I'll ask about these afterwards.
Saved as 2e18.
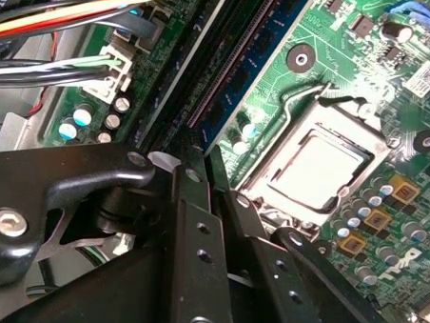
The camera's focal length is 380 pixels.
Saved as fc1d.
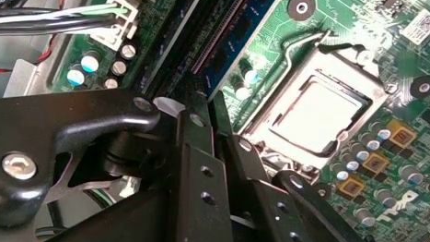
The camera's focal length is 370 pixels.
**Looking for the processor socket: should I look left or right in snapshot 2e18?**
Right.

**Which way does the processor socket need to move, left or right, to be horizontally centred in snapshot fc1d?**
Left.

